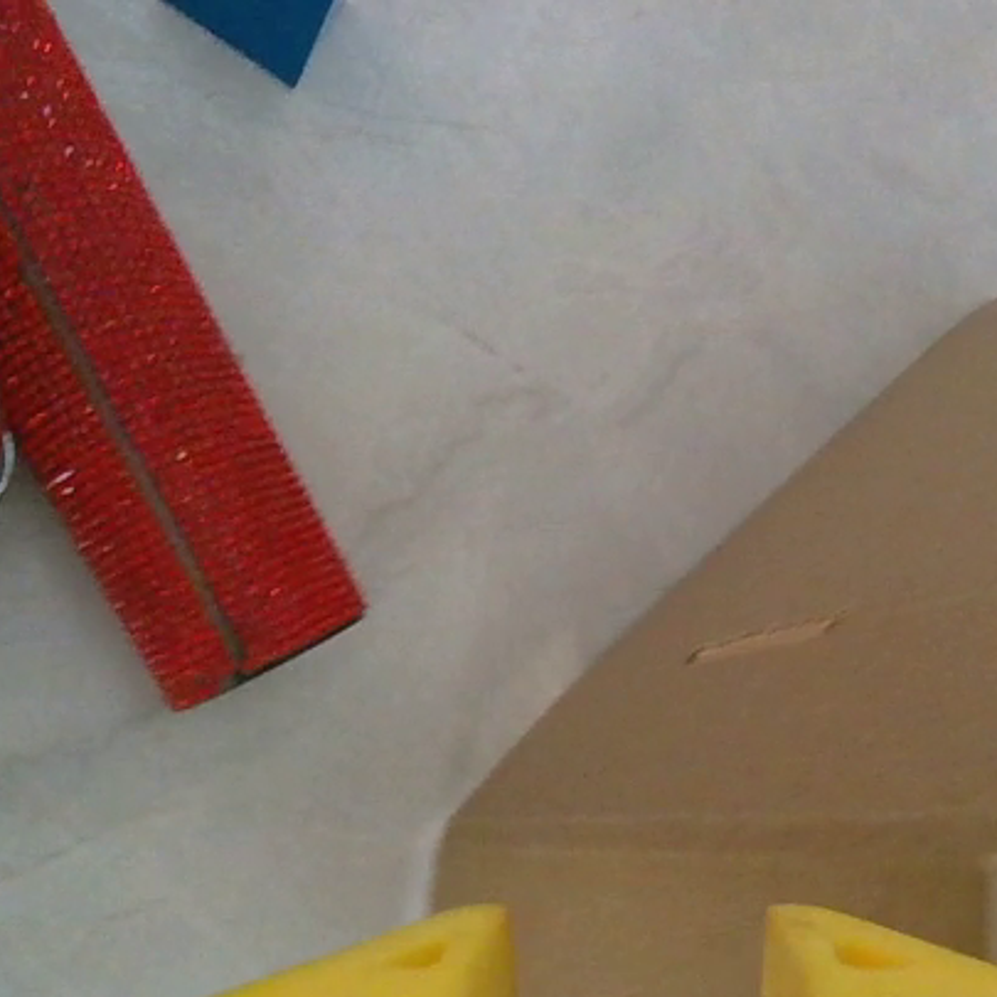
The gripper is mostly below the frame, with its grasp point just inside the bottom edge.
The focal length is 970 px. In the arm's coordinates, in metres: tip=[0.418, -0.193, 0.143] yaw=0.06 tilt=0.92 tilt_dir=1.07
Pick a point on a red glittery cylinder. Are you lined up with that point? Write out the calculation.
Red glittery cylinder: at (107, 345)
Where the gripper would land if lowered vertically: (288, 917)
Gap right in the picture ≈ -0.048 m
Gap up in the picture ≈ 0.089 m
Picture right, in the arm's axes = (cos(yaw), sin(yaw)) = (cos(0.06), sin(0.06)) = (0.998, 0.060)
Picture up, in the arm's axes = (-sin(yaw), cos(yaw)) = (-0.060, 0.998)
Move = gap right · picture right + gap up · picture up = -0.048 · (0.998, 0.060) + 0.089 · (-0.060, 0.998) = (-0.053, 0.086) m
Target = tip + move = (0.418, -0.193) + (-0.053, 0.086) = (0.365, -0.107) m
Length of the move = √((-0.053)² + 0.086²) = 0.101 m
Lined up (within 0.02 m)? 0.101 ≥ 0.02, so no
